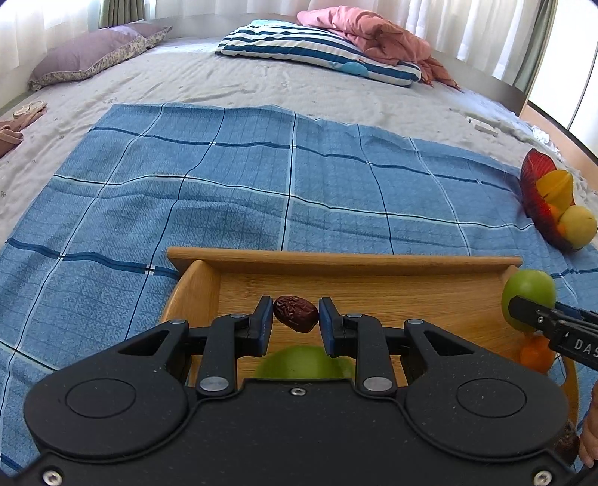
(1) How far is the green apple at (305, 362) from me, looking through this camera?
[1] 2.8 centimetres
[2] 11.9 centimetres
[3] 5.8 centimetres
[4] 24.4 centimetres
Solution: 2
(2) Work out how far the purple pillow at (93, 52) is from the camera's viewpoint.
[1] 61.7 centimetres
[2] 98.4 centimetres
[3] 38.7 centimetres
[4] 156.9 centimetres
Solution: 1
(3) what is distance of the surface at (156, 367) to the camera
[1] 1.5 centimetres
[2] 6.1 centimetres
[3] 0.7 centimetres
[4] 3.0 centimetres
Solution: 2
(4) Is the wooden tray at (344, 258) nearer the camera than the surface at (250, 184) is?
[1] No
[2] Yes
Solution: 2
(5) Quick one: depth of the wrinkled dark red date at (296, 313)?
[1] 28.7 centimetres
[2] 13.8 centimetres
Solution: 2
